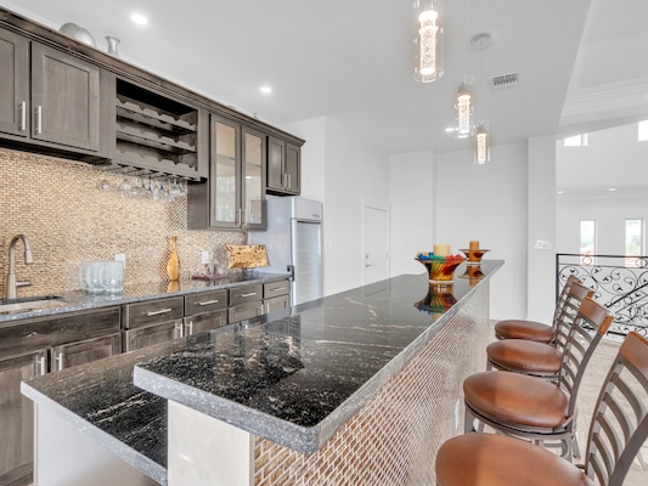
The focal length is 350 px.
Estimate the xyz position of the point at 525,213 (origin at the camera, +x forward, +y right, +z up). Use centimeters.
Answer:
(531, 304, 44)

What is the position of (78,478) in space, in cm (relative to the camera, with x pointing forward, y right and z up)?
(85, -59, -57)

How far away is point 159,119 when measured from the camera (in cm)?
287

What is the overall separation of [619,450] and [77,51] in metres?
3.21

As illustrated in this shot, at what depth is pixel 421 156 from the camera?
19.1 feet

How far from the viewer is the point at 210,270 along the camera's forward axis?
3.56 meters

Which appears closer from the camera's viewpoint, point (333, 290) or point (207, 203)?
point (207, 203)

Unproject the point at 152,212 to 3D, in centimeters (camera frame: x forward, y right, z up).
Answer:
(307, -149, 27)

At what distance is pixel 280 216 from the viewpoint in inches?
147

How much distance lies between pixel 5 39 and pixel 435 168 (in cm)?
545

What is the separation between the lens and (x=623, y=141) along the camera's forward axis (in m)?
8.94

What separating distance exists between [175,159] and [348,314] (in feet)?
8.58

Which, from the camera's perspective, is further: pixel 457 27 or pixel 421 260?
pixel 457 27

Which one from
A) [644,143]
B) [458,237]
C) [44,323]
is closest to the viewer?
[44,323]

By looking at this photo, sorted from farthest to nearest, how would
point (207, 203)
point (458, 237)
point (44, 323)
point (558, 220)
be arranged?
1. point (558, 220)
2. point (458, 237)
3. point (207, 203)
4. point (44, 323)

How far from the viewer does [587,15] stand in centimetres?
237

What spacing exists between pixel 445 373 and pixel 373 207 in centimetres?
401

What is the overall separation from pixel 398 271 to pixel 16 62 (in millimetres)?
5252

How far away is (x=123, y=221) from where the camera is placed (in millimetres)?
2855

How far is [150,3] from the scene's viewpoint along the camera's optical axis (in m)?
2.24

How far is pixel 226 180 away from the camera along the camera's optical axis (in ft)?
11.1

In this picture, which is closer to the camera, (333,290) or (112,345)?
(112,345)

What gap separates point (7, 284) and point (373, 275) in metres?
4.28
